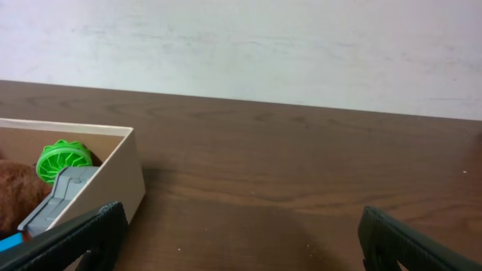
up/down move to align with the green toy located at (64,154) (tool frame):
57 mm down
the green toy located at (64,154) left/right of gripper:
left
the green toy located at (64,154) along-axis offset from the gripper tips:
156 mm
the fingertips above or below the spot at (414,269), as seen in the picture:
above
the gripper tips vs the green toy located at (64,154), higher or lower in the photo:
lower
